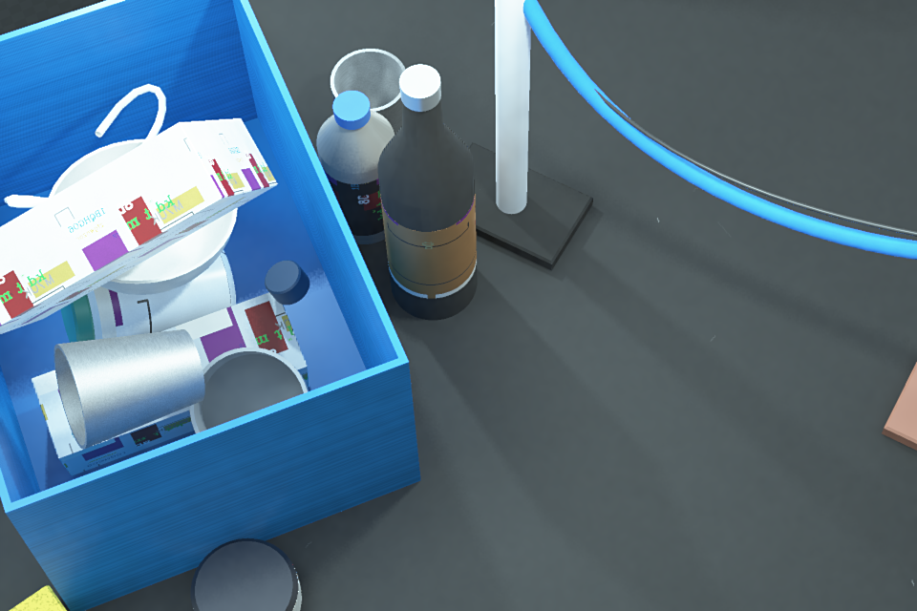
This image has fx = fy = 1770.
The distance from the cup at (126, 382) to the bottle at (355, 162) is 0.30 m.
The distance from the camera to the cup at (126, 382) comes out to 1.27 m.
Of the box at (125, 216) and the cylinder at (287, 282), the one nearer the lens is the box.
